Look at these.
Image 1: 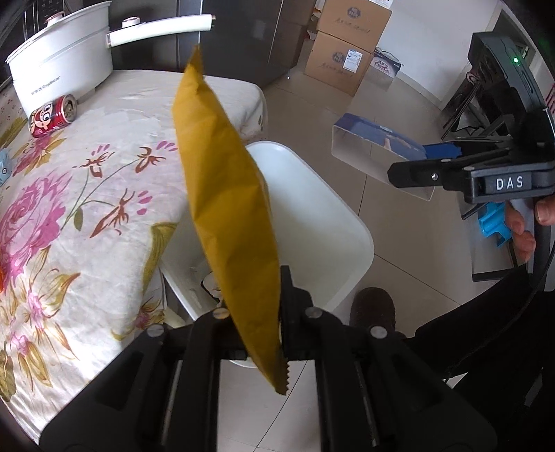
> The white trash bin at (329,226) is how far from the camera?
about 29.8cm
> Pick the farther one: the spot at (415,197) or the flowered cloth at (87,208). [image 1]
the spot at (415,197)
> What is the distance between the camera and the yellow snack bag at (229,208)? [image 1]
about 6.4cm
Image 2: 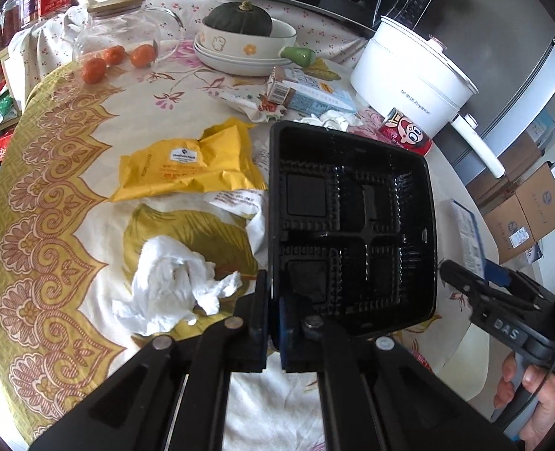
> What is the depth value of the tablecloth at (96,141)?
about 16.8cm
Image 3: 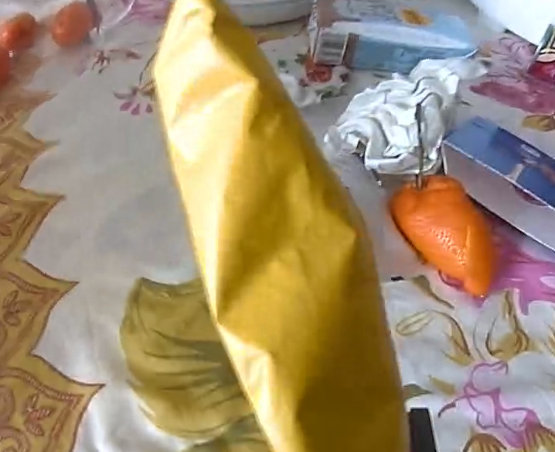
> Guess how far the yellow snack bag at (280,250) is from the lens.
about 6.2cm
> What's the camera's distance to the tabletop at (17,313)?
about 21.7cm
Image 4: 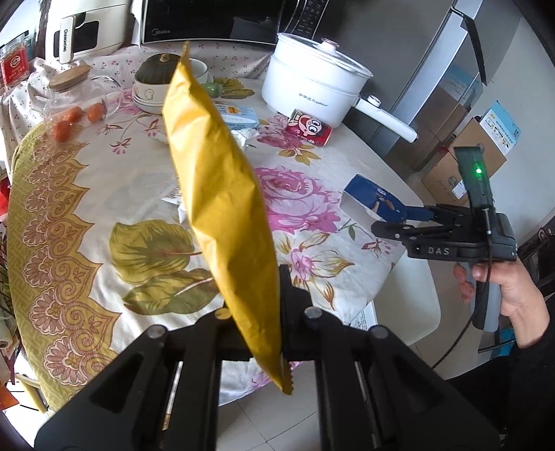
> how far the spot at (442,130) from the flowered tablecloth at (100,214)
about 122.3cm
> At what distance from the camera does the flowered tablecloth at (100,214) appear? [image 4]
about 20.7cm
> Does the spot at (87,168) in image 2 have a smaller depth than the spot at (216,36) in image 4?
yep
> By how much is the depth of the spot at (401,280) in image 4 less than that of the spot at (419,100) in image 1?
106.7cm
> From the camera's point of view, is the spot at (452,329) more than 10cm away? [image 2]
yep
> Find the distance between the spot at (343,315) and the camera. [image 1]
about 45.8cm
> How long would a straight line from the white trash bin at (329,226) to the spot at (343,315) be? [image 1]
about 28.9cm
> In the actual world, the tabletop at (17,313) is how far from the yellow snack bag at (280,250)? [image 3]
about 21.0cm
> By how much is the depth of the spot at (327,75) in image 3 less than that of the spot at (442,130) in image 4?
41.3cm
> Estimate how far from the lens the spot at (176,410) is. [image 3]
about 18.9cm
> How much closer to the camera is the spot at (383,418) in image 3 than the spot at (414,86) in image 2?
20.7cm
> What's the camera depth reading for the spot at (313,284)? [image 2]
about 13.4cm
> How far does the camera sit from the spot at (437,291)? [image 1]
about 52.9cm
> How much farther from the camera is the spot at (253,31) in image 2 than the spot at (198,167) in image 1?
16.9cm
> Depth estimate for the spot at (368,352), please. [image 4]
about 6.5cm
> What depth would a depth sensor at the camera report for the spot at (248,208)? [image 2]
about 16.7cm
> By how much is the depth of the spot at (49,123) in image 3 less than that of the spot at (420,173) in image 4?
94.4cm
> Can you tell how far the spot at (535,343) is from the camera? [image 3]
about 20.9cm
